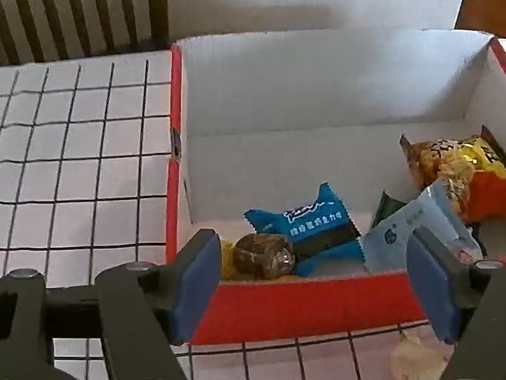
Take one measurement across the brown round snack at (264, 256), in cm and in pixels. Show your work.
Actual size ≈ 4.2 cm
Endpoints: (232, 256), (293, 256)
Size in the image = 293 − 232 = 61 px
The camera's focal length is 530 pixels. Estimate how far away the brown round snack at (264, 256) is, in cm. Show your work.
Distance = focal length × actual size ÷ size in the image = 530 × 4.2 ÷ 61 = 36.5 cm
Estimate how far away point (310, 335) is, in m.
0.352
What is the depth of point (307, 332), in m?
0.343
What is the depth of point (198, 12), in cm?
127.1
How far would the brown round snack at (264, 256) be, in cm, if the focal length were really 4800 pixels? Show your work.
Distance = focal length × actual size ÷ size in the image = 4800 × 4.2 ÷ 61 = 330.5 cm
